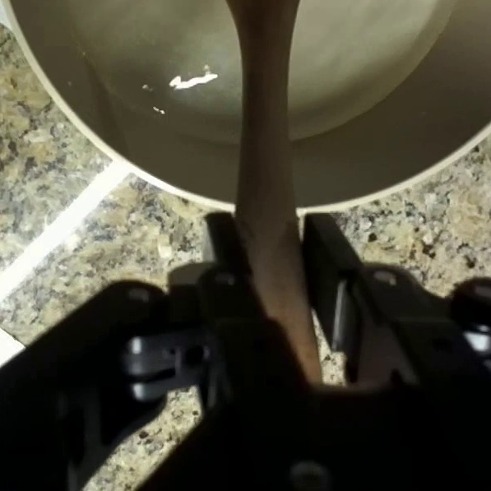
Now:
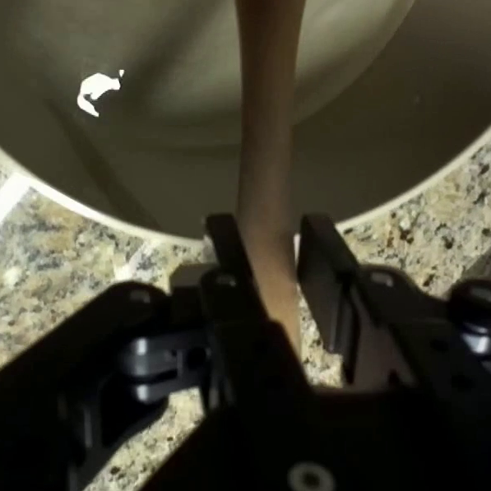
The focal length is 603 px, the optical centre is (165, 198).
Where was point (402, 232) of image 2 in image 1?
[424, 246]
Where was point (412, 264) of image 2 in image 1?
[434, 278]
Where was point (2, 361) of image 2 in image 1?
[54, 318]
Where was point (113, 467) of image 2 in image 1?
[142, 435]
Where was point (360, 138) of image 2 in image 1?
[373, 143]
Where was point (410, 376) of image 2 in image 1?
on the gripper
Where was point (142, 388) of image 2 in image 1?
on the gripper
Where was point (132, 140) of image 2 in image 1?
[181, 132]
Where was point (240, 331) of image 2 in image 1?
on the gripper
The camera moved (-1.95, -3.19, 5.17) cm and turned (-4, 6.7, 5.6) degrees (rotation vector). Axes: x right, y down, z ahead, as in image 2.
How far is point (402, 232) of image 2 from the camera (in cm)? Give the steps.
Same point in image 1: (424, 246)
Lens distortion: small
Without the rotation = (424, 246) rotated by (4, -6.7, -5.6) degrees = (345, 182)
Disparity in x = 345 - 402 = -57 px
Pixels from centre = 345 - 165 = 180 px
Depth = (focal length * move right - pixels from centre * move ahead) / disparity = (603 * (-1.95) - 180 * 5.17) / (-57) = (-1175.85 - 930.6) / (-57) = -2106.45 / (-57) = 37.0 cm
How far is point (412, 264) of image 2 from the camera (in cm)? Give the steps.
Same point in image 1: (434, 278)
Lens distortion: small
Without the rotation = (434, 278) rotated by (4, -6.7, -5.6) degrees = (356, 211)
Disparity in x = 356 - 412 = -56 px
Pixels from centre = 356 - 165 = 191 px
Depth = (focal length * move right - pixels from centre * move ahead) / disparity = (603 * (-1.95) - 191 * 5.17) / (-56) = (-1175.85 - 987.47) / (-56) = -2163.32 / (-56) = 38.6 cm
